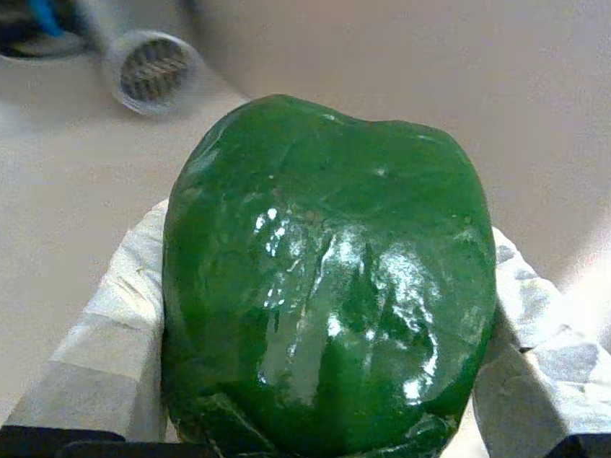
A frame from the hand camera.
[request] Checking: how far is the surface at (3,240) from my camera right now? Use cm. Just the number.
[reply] 23.5
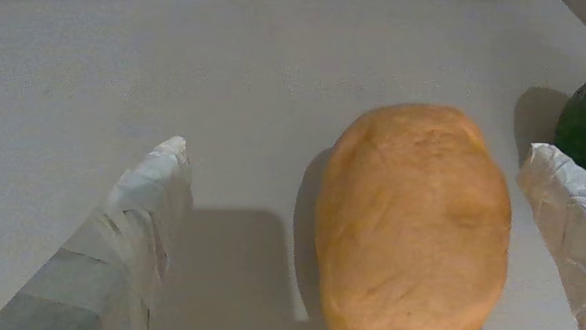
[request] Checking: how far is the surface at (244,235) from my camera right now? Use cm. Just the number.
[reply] 18.8
